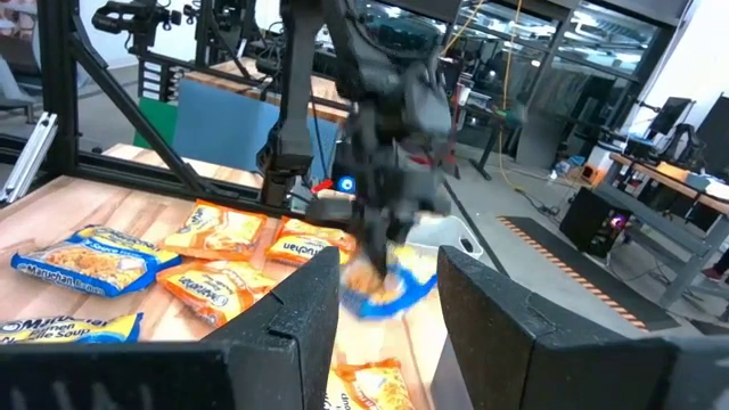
In the frame, the blue-and-yellow packet at pixel (105, 263) relative to the orange packet at pixel (219, 286) is on the left.
Gripper direction (vertical, image) to get away from the orange packet at pixel (219, 286): up.
